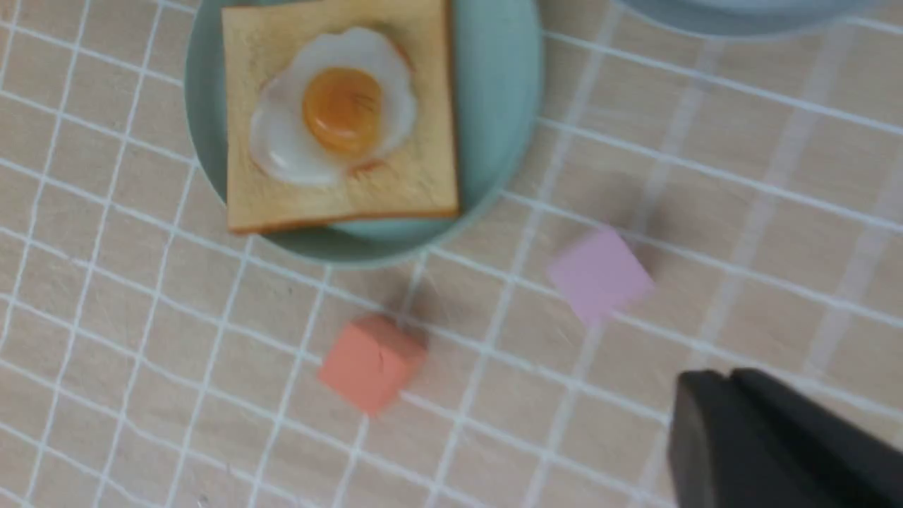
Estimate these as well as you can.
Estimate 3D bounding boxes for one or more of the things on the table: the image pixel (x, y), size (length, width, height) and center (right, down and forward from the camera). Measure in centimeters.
1. orange cube: [371, 359]; [3.9, 3.8, 3.5]; [-3.6, 5.4, 32.3] cm

